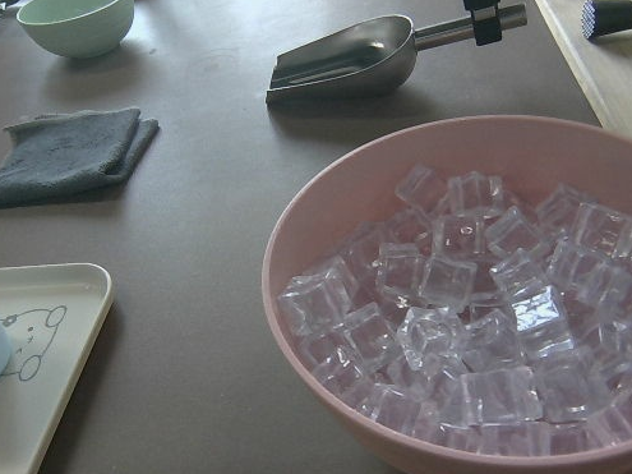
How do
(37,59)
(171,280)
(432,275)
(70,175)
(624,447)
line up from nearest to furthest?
(624,447) < (432,275) < (171,280) < (70,175) < (37,59)

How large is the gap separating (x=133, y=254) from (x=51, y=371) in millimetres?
105

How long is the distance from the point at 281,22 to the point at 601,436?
1.980ft

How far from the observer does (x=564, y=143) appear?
0.304 meters

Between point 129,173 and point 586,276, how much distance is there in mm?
382

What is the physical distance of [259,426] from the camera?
313mm

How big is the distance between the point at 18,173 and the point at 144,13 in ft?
1.199

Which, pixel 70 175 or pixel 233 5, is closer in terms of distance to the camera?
pixel 70 175

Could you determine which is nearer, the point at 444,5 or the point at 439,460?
the point at 439,460

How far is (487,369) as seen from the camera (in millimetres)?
249

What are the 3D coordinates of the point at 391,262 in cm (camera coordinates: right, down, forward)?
(3.9, 1.3, 30.4)

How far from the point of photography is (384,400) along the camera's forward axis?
0.233 metres

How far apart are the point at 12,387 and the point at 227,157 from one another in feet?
0.805

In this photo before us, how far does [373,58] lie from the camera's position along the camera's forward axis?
55.3 centimetres

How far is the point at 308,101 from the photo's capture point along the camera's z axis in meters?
0.559

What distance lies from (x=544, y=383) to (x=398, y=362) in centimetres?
6.1

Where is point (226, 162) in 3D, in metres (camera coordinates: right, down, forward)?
(-0.075, -0.062, 0.505)

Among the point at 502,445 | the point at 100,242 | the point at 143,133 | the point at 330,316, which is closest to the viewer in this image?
the point at 502,445

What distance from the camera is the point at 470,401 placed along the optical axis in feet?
0.735

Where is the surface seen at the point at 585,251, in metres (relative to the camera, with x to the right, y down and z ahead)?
(0.125, 0.007, 0.272)

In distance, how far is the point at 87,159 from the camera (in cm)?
52.4

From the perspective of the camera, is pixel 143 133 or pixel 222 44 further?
pixel 222 44

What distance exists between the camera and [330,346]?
0.835 feet
